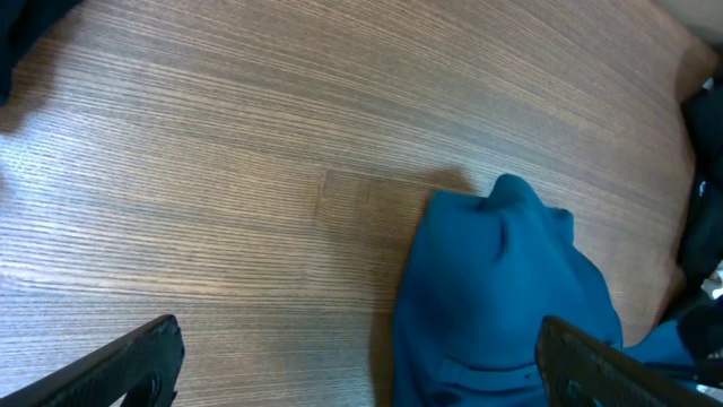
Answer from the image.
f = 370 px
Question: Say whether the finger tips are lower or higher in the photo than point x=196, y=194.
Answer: lower

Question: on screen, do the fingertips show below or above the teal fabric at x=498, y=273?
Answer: below

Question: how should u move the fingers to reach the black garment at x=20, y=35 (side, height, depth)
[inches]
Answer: left: 6.5 inches, up: 2.7 inches, forward: 4.8 inches

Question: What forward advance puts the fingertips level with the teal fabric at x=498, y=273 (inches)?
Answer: ~4.9 inches

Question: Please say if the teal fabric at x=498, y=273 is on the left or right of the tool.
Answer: right

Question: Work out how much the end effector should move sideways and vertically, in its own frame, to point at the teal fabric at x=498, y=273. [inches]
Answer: right: 3.5 inches, down: 2.8 inches

